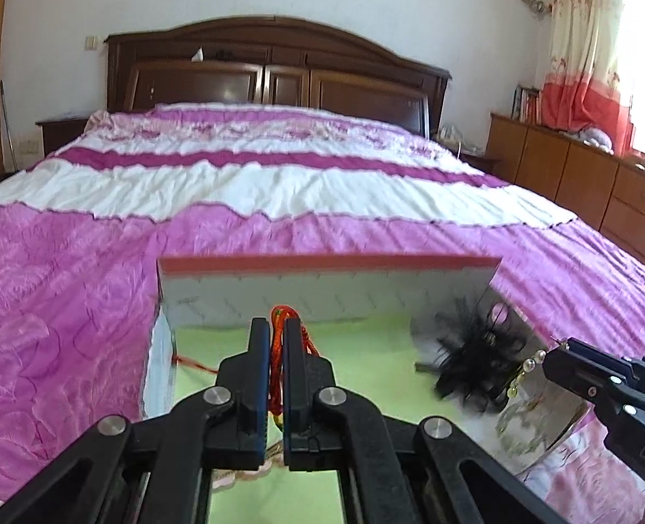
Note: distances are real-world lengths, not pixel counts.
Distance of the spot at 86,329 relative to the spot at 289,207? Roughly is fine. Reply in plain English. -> distance from the spot at 289,207 to the spot at 86,329 is roughly 35 cm
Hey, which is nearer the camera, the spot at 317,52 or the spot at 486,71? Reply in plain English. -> From the camera's viewpoint, the closer of the spot at 317,52 and the spot at 486,71 is the spot at 317,52.
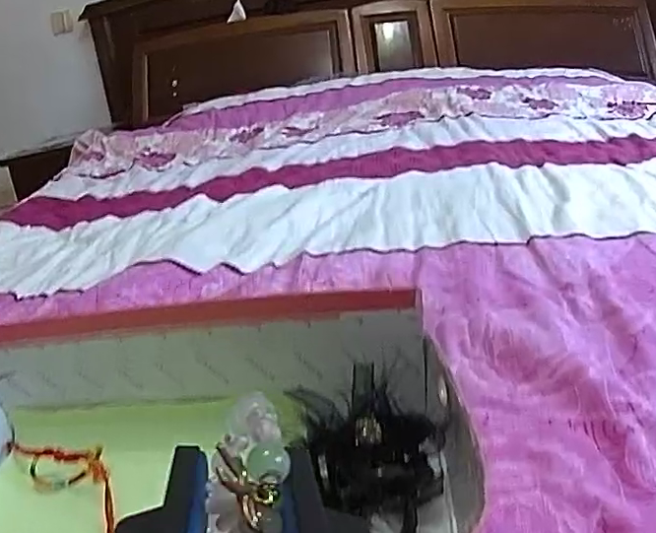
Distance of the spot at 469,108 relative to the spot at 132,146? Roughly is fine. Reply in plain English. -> distance from the spot at 132,146 to the spot at 469,108 is roughly 79 cm
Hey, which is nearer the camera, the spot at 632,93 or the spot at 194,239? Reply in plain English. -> From the camera's viewpoint, the closer of the spot at 632,93 and the spot at 194,239 is the spot at 194,239.
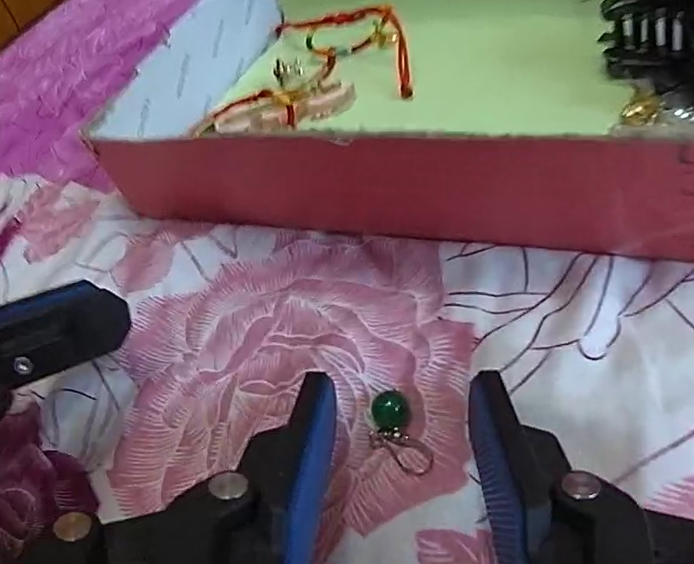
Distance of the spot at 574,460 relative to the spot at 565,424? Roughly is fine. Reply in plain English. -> distance from the spot at 565,424 to the spot at 574,460 is roughly 1 cm
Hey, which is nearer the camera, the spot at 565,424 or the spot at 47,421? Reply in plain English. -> From the camera's viewpoint, the closer of the spot at 565,424 and the spot at 47,421 is the spot at 565,424.
